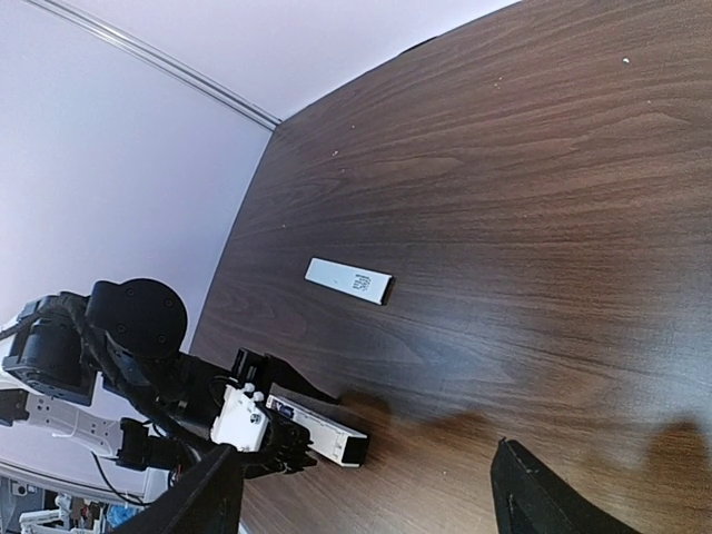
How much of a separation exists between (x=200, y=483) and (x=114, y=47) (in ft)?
3.22

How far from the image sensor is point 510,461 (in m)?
0.08

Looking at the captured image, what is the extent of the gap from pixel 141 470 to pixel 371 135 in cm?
66.1

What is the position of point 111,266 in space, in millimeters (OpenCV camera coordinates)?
(-543, 4, 698)

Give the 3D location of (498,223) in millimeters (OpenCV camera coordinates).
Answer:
(109, -33, 285)

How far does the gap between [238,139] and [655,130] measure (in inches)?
34.64

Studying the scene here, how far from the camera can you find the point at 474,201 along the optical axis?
12.27 inches

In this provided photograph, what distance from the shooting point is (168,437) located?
590mm

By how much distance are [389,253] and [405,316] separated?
0.244 feet

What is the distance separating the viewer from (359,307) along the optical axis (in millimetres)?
376

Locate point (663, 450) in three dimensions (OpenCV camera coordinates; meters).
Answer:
(0.161, 0.099, 0.139)

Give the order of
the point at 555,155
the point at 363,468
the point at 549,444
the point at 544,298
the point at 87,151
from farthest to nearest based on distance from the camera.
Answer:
the point at 87,151
the point at 363,468
the point at 555,155
the point at 544,298
the point at 549,444

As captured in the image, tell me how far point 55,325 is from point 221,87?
768 mm

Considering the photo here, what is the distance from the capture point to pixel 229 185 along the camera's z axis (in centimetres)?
86.8

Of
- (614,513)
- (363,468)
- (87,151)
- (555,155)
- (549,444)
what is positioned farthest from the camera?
(87,151)

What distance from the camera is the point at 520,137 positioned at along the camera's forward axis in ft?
0.97

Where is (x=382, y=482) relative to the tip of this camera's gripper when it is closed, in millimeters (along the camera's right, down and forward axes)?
(15, 121, 178)

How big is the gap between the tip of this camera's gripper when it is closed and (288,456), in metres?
0.15

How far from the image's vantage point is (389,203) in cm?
40.3

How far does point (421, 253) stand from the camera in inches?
13.34

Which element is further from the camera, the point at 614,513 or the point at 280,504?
the point at 280,504

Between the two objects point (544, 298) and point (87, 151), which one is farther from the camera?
point (87, 151)

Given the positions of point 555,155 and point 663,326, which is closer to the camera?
point 663,326

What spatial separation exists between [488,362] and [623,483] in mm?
125

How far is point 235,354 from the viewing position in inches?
21.99

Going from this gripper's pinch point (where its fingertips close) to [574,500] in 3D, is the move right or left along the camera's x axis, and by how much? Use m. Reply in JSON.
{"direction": "right", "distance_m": 0.042}

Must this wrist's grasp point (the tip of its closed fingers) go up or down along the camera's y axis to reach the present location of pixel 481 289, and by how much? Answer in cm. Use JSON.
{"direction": "up", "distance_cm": 3.6}
